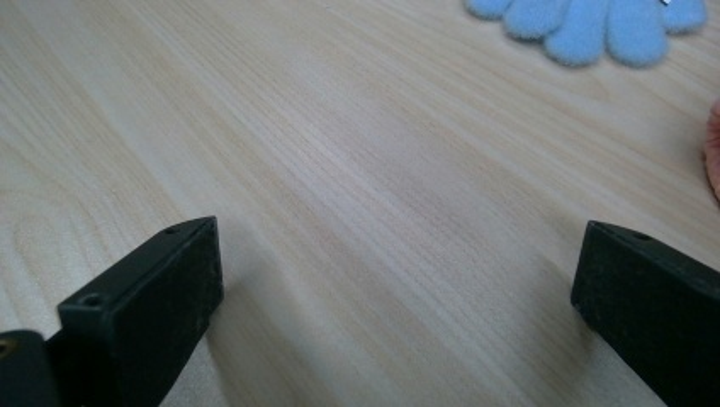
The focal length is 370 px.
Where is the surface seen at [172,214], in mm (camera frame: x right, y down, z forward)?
(-55, 3, 109)

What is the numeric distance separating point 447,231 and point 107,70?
0.444 feet

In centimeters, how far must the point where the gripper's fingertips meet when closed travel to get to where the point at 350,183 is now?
1.7

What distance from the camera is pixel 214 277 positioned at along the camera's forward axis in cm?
8.0

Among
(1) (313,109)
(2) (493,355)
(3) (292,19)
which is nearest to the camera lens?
(2) (493,355)

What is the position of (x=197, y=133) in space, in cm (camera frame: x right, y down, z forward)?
(-5.4, -2.3, 12.2)

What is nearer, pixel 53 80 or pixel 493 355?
pixel 493 355

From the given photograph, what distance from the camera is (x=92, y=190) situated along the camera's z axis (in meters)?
0.11

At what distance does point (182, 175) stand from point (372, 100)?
0.07m

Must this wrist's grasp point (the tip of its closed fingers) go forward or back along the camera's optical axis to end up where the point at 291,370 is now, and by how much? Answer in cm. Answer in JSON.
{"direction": "back", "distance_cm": 2.3}

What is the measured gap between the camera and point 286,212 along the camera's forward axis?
0.11 m

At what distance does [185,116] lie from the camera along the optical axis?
0.13 meters

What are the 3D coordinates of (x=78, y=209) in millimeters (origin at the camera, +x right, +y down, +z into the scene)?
(-84, 2, 109)

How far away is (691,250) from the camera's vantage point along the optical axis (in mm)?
104

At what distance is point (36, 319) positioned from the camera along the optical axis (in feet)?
0.31

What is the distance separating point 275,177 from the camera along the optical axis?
11.4cm

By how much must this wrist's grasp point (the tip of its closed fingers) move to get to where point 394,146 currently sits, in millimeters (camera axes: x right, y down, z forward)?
(3, -25, 7)

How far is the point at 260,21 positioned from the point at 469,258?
0.401ft

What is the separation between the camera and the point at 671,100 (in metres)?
0.13

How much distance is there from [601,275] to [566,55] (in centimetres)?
9.5

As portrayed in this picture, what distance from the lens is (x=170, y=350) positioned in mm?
65

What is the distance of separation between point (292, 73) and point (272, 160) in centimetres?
3.8

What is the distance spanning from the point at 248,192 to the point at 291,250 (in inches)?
0.92

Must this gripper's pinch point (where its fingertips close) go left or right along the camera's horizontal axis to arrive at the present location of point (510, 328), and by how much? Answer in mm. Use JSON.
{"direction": "right", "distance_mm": 30}

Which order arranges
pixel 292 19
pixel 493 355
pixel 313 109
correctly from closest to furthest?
pixel 493 355
pixel 313 109
pixel 292 19

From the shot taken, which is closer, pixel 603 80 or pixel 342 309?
pixel 342 309

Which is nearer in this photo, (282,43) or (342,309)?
(342,309)
